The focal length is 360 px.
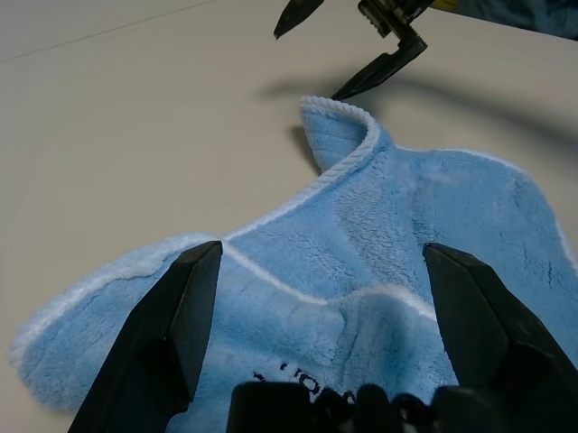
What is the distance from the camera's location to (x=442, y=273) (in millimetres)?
106

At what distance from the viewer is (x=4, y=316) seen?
19.0cm

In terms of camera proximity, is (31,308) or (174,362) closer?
(174,362)

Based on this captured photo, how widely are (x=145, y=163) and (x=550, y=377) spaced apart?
282 millimetres

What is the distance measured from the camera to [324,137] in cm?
27.8

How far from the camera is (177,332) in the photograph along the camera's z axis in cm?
7.9

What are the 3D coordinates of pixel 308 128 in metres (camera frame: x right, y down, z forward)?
(0.014, -0.072, 0.285)

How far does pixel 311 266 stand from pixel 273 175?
0.103m

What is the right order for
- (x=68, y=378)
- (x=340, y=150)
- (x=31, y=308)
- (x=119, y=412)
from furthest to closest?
(x=340, y=150) → (x=31, y=308) → (x=68, y=378) → (x=119, y=412)

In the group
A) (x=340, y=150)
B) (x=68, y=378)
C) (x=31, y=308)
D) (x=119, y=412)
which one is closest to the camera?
(x=119, y=412)

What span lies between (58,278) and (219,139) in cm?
16.6

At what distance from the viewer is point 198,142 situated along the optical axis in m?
0.307

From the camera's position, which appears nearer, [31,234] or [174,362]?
[174,362]

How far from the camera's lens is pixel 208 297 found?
0.350ft

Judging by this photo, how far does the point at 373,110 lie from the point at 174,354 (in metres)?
0.347

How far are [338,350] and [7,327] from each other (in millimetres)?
171

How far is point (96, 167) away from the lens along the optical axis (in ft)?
0.907

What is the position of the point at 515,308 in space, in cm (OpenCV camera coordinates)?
(5.1, 2.1, 8.1)

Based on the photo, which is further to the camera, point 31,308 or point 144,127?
point 144,127

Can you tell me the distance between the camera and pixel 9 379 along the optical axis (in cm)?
16.9

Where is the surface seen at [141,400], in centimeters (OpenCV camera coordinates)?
(-3.0, 3.6, 7.0)

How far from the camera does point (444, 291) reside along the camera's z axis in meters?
0.104

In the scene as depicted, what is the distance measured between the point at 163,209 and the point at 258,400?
0.210 m
